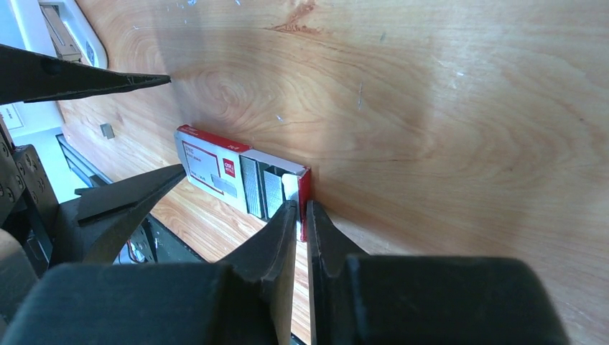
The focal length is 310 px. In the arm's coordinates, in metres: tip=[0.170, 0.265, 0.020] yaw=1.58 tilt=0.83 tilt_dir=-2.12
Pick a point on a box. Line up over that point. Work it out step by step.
Box: pixel (254, 180)
Spot straight below the gripper: (303, 199)
Offset right in the image ≈ -0.024 m
Offset up in the image ≈ 0.006 m
Image right, in the arm's axes = (cos(yaw), sin(yaw)) = (cos(1.58), sin(1.58)) = (-0.009, 1.000)
Image up, in the arm's axes = (-sin(yaw), cos(yaw)) = (-1.000, -0.009)
Move = offset right × image right + offset up × image up = -0.024 × (-0.009, 1.000) + 0.006 × (-1.000, -0.009) = (-0.006, -0.024) m
Goal = tip + move = (0.170, 0.265) + (-0.006, -0.024) = (0.164, 0.241) m
Length of the move = √((-0.006)² + (-0.024)²) = 0.025 m
Lined up already (within 0.02 m)? 0.025 ≥ 0.02, so no
